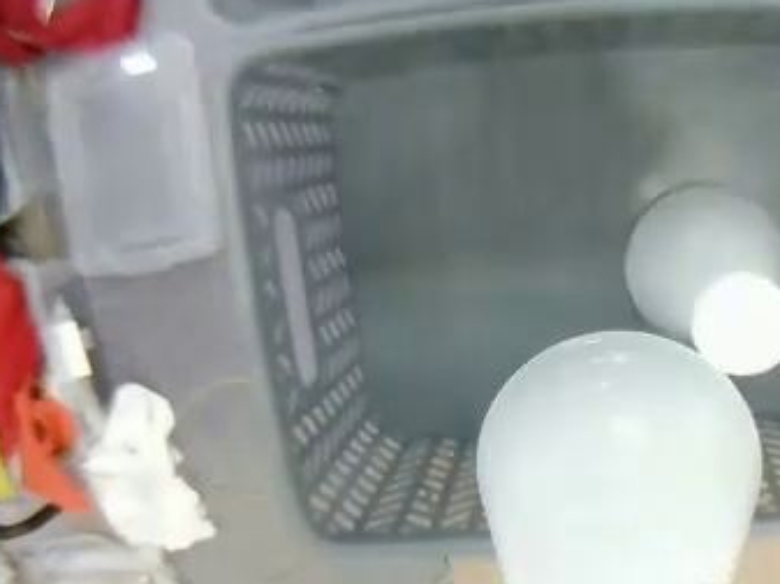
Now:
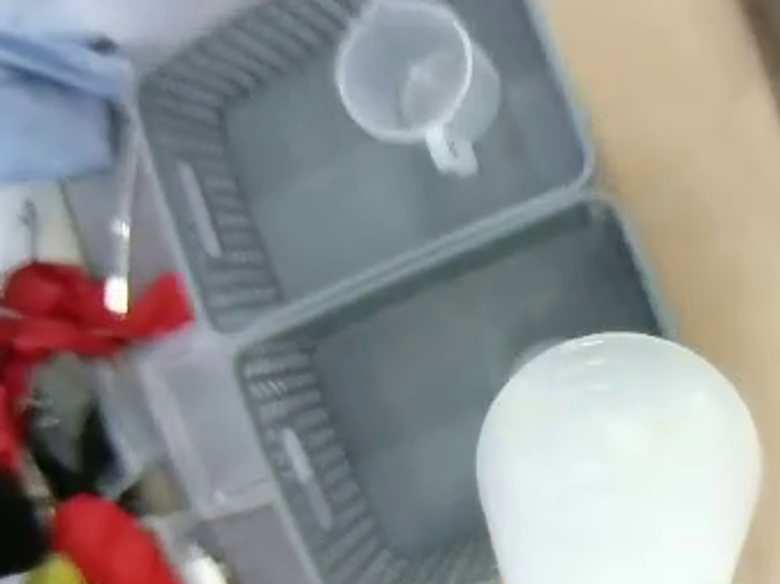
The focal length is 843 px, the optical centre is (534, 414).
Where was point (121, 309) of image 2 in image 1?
[45, 14]
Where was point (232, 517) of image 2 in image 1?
[111, 279]
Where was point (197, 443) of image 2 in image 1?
[93, 185]
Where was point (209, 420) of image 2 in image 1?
[113, 161]
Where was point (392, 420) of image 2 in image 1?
[434, 232]
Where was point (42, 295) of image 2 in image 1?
out of view
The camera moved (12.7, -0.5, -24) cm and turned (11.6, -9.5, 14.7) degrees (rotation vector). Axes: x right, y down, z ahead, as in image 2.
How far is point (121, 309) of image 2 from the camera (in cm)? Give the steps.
Same point in image 1: (45, 14)
Lens distortion: too large to triangulate
Depth by eye ~ 167.9 cm
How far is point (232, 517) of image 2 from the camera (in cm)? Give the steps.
Same point in image 1: (111, 279)
Lens distortion: too large to triangulate
Depth by eye ~ 172.4 cm
